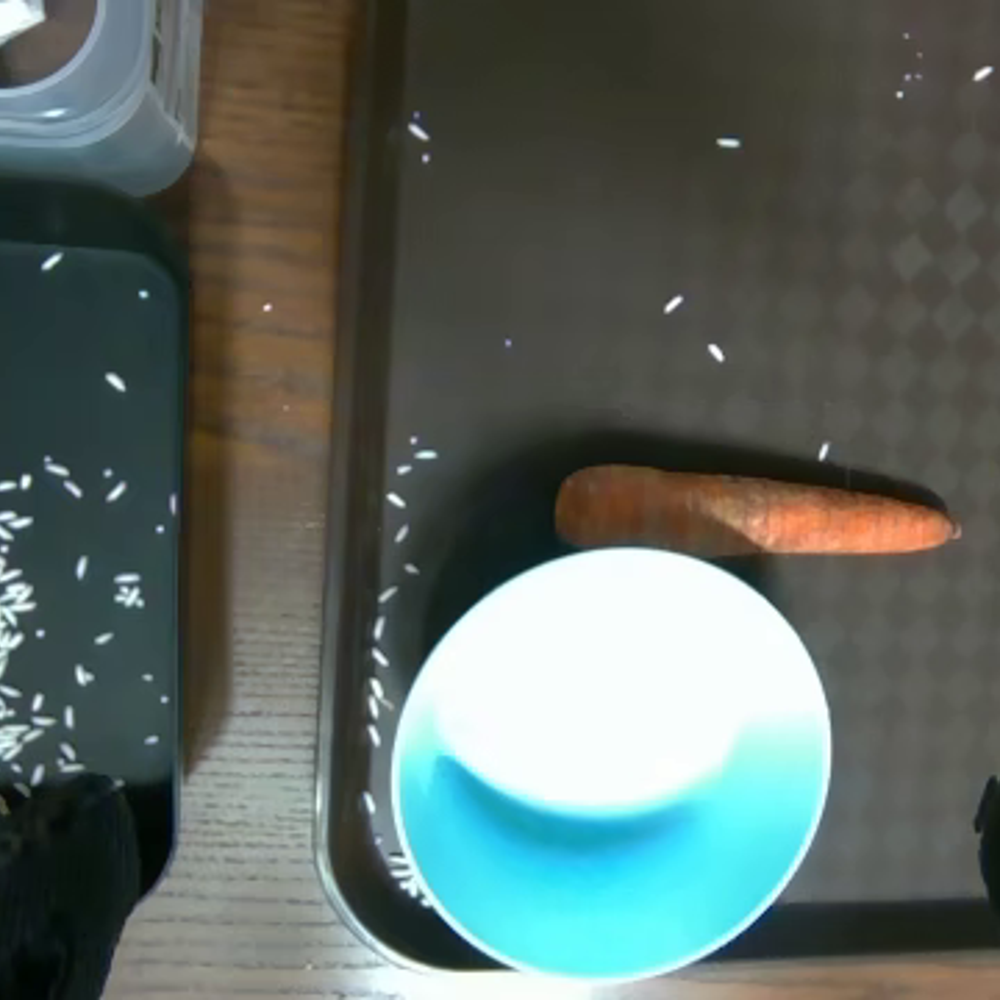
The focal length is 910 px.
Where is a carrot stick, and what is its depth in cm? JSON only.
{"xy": [629, 504], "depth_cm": 27.5}
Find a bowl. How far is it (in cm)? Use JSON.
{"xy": [609, 765], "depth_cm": 28.4}
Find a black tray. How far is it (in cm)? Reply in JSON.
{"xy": [962, 251], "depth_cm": 29.2}
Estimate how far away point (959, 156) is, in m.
0.29
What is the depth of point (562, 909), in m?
0.26
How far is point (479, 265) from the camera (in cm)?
26.7
